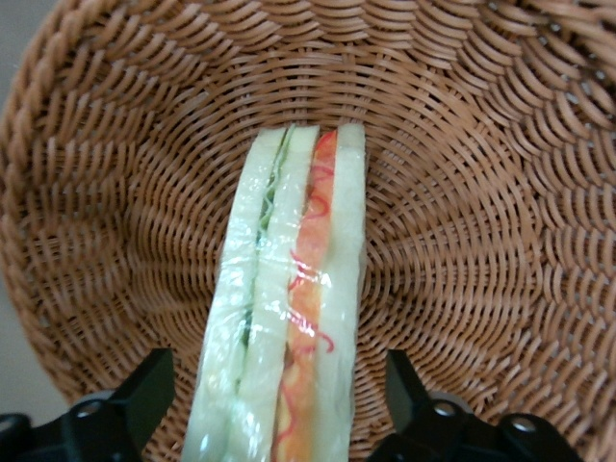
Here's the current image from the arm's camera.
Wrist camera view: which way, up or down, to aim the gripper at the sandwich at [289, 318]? up
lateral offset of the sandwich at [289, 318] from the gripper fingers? 0.5cm to the right
